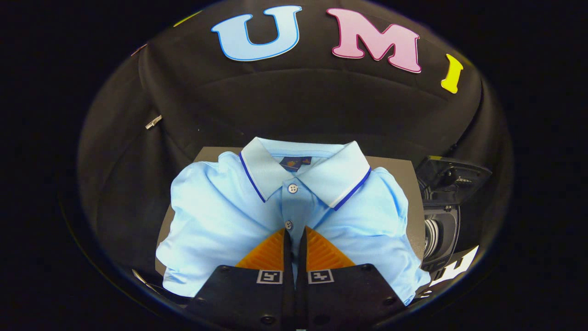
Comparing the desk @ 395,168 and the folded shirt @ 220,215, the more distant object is the desk.
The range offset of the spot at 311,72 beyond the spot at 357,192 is 0.286 meters.
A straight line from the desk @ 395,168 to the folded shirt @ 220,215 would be 0.252 meters long.
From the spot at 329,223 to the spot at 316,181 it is 0.052 meters.
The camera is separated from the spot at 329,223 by 0.136 meters.
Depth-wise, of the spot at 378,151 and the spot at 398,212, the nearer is the spot at 398,212.
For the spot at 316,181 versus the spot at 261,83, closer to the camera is the spot at 316,181.
